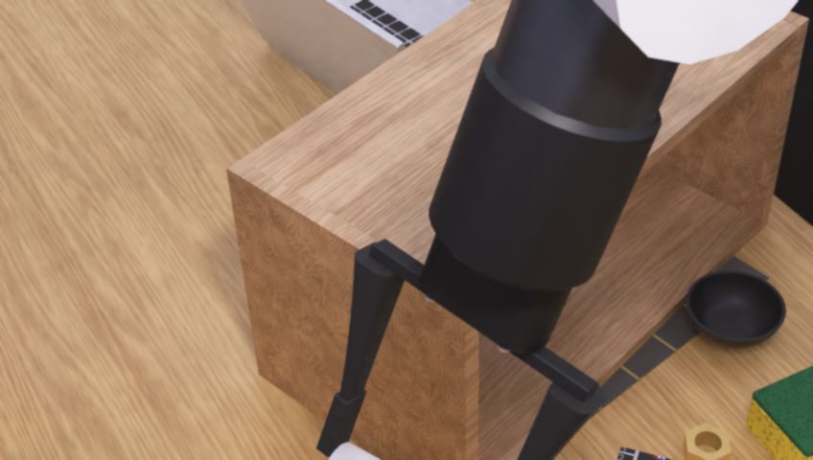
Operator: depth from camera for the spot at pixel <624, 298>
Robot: 113.6 centimetres
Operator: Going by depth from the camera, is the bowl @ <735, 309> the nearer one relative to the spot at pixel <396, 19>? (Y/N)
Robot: Y
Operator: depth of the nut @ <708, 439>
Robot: 103.2 centimetres
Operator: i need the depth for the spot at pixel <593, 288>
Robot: 114.6 centimetres
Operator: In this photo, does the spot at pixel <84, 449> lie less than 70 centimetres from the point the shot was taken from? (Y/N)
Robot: N
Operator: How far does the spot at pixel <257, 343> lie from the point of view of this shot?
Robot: 107.5 centimetres
